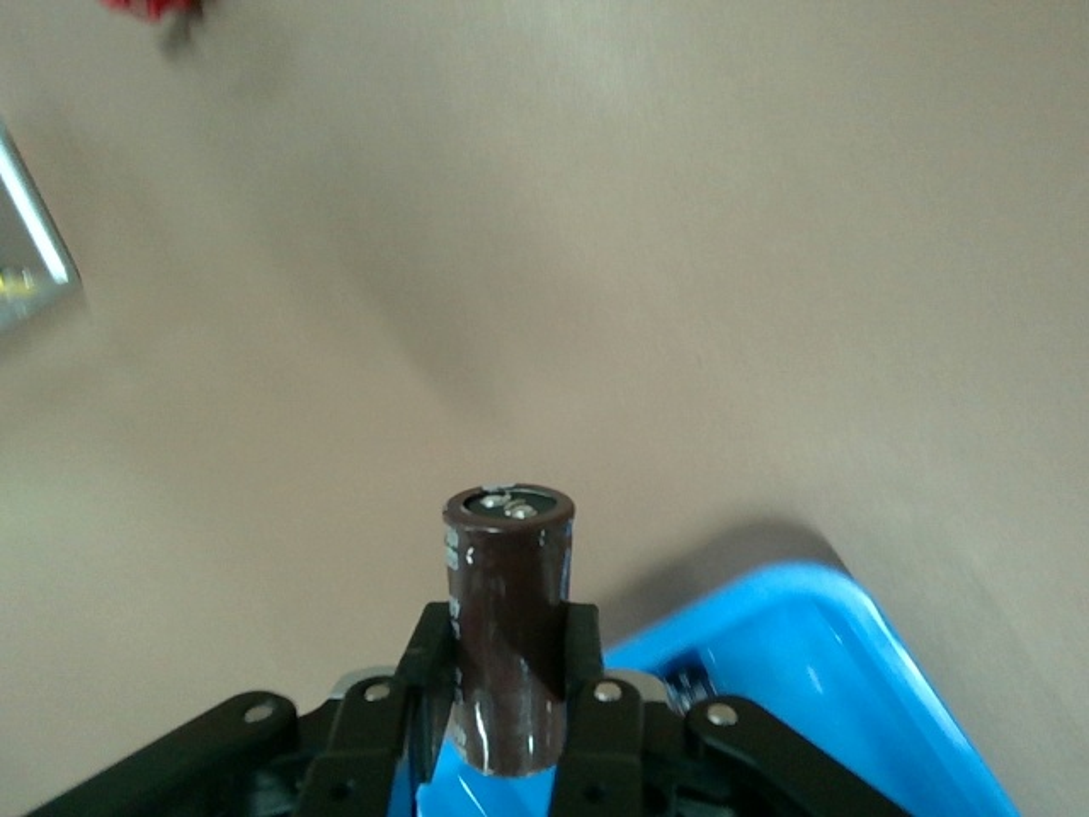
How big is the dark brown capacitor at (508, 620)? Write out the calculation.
Physical span ≈ 6.9 cm
Endpoints: (508, 485), (508, 777)
Span in pixels = 777 - 485 = 292 px
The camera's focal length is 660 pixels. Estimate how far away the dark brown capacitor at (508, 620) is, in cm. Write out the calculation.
Distance = focal length * physical span / span in pixels = 660 * 6.9 / 292 = 15.6 cm
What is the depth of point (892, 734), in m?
0.310
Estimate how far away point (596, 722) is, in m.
0.109
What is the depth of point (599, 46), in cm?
28.5
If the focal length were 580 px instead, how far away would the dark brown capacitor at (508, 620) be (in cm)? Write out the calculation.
Distance = focal length * physical span / span in pixels = 580 * 6.9 / 292 = 13.7 cm
